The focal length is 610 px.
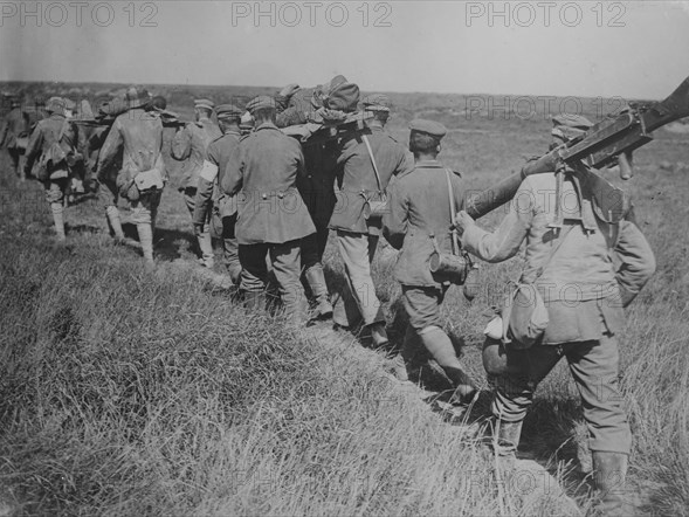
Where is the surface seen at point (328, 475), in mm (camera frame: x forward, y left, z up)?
(3096, 84, -1109)

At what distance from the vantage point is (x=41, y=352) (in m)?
3.81

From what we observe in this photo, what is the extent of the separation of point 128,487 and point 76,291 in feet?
8.81

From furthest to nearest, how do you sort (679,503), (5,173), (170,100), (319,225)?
1. (170,100)
2. (5,173)
3. (319,225)
4. (679,503)

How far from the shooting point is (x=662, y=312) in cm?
651

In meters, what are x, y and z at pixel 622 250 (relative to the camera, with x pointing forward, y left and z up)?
(3.45, -1.59, 0.04)

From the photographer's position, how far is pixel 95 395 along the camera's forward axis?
3571mm

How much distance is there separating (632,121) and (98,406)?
3250mm

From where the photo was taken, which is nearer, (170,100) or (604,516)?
(604,516)

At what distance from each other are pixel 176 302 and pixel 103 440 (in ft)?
6.55

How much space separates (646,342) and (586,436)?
1333 mm

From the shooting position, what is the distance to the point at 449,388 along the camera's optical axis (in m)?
4.87

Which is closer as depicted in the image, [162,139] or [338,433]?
[338,433]

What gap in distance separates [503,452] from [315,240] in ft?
10.3

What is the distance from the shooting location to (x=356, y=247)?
5.54 m

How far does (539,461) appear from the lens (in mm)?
3901

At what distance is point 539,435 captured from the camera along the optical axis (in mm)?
4172

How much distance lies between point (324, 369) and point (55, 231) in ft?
23.7

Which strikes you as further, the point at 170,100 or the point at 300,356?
the point at 170,100

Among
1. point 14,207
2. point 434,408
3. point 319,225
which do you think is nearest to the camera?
point 434,408

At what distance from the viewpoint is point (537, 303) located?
3.26 metres

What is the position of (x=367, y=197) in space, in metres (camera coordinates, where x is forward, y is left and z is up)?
(5.51, -0.21, 0.56)

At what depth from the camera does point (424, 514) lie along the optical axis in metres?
2.88
